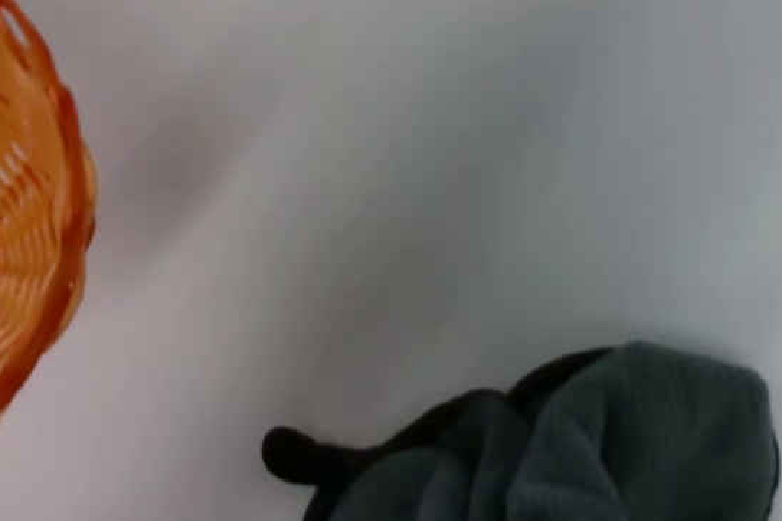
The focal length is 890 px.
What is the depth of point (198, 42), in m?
0.30
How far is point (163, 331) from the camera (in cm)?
30.0
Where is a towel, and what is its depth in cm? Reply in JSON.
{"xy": [624, 469], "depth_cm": 24.9}
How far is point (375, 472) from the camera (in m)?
0.28
